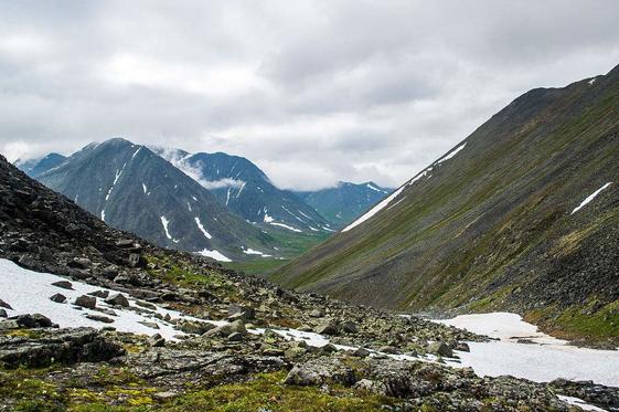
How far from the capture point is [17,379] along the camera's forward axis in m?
18.2

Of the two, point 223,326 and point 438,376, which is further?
point 223,326

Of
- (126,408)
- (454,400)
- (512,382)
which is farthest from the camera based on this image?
(512,382)

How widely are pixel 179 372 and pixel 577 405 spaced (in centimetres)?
2128

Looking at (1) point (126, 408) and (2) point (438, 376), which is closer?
(1) point (126, 408)

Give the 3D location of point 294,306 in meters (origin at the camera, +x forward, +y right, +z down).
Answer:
(55.64, -1.93, 12.39)

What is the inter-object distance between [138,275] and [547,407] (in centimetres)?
3753

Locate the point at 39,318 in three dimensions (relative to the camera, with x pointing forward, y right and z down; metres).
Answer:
(25.42, -15.43, 6.43)

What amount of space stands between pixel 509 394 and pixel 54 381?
2172cm

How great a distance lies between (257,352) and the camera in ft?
87.2

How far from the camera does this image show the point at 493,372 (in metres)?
34.8

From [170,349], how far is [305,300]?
3935 centimetres

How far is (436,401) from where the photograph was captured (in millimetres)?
21775

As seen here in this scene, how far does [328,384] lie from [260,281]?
52.6 metres

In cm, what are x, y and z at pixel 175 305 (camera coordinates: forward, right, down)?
(4075, -1214, 903)

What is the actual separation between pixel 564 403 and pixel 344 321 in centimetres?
2452

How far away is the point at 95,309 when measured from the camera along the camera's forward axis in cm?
3158

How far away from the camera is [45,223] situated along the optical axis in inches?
1872

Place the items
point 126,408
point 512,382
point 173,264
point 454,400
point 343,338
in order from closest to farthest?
1. point 126,408
2. point 454,400
3. point 512,382
4. point 343,338
5. point 173,264

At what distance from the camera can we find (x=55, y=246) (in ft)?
144

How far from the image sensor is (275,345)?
3019 cm

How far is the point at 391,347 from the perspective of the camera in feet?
123

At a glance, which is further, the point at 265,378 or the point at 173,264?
the point at 173,264
